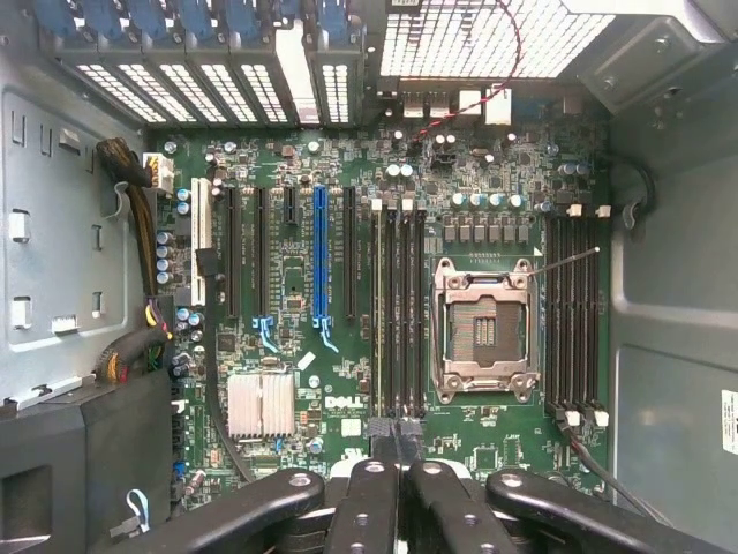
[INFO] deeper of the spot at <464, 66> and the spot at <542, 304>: the spot at <542, 304>
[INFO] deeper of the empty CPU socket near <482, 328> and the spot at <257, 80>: the empty CPU socket near <482, 328>
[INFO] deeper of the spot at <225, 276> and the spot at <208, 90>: the spot at <225, 276>
